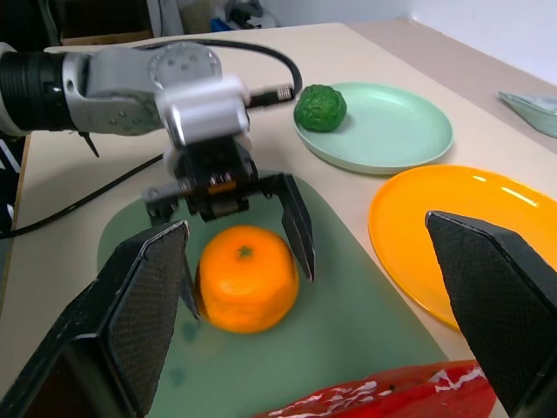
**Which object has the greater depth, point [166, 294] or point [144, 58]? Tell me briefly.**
Farther: point [144, 58]

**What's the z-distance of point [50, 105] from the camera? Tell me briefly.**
Estimated at 239 millimetres.

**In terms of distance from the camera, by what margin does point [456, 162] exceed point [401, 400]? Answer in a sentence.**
That's about 247 millimetres.

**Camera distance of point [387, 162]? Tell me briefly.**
Looks like 391 millimetres.

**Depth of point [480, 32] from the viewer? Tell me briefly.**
Looks like 622 millimetres.

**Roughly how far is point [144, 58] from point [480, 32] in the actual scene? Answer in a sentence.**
The distance is about 645 millimetres.

